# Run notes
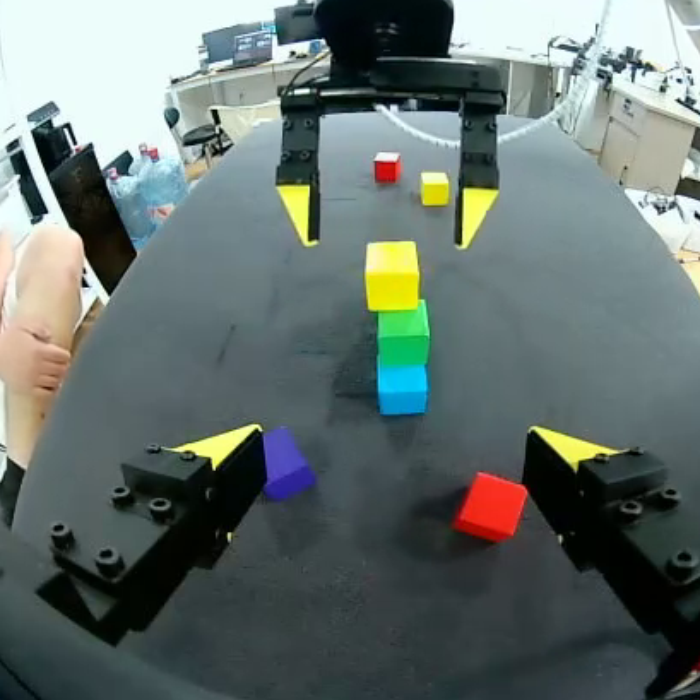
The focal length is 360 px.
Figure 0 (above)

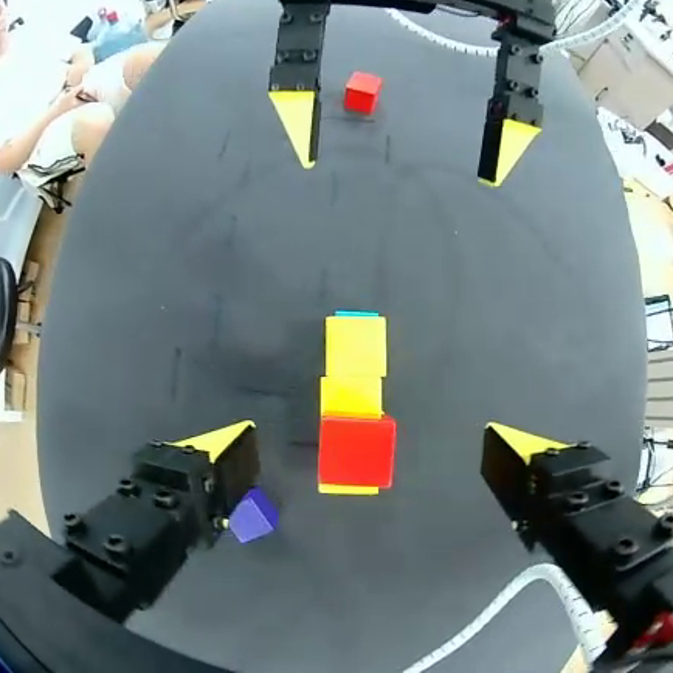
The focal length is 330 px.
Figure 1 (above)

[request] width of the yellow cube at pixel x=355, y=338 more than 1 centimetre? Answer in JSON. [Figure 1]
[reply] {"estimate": true}
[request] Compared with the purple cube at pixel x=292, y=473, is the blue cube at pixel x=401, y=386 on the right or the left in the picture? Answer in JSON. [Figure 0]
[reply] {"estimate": "right"}
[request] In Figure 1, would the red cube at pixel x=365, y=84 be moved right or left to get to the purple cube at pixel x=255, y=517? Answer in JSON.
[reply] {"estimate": "left"}
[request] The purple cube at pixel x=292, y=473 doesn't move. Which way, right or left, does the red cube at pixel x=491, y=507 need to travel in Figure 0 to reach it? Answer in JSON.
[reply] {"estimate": "left"}
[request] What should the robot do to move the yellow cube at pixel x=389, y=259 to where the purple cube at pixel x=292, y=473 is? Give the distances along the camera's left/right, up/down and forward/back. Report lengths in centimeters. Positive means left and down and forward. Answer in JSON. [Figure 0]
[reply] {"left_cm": 5.4, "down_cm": 12.1, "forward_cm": -3.2}
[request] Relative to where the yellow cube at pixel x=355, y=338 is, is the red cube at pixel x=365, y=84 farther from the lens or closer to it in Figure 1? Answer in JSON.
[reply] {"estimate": "farther"}
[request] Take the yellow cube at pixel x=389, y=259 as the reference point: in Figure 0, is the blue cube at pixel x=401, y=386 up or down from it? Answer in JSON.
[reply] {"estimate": "down"}
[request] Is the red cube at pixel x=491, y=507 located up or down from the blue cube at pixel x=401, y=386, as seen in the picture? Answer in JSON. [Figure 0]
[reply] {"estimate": "down"}
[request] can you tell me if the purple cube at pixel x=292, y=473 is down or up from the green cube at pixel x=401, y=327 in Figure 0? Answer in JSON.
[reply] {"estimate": "down"}
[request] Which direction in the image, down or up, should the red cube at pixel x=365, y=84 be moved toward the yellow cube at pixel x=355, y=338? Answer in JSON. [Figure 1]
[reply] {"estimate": "down"}
